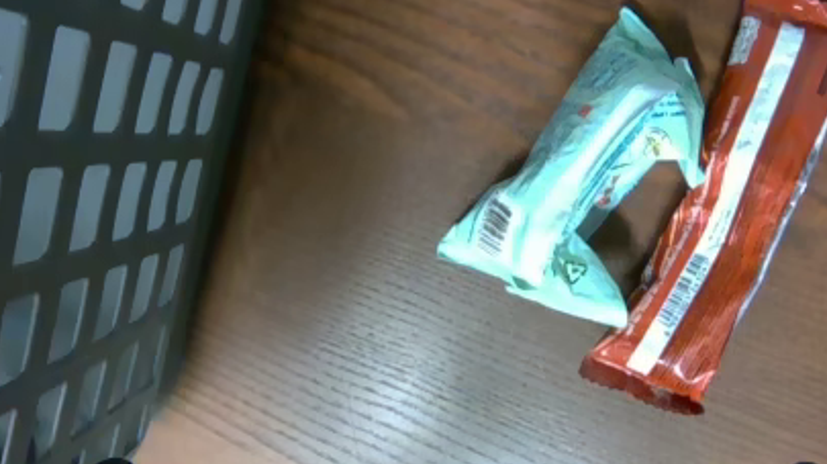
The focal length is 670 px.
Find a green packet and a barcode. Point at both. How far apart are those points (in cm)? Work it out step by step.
Green packet: pixel (625, 121), depth ≈ 23.9 cm
Barcode: pixel (495, 225), depth ≈ 26.2 cm
Offset across the image ≈ 5.8 cm
Depth offset = 26.2 − 23.9 = 2.3 cm
Total distance = √(offset across the image² + depth offset²) = √(5.8² + 2.3²) = 6.2 cm
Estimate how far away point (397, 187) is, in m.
0.302
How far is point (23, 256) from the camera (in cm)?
17.3
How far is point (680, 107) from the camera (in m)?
0.238
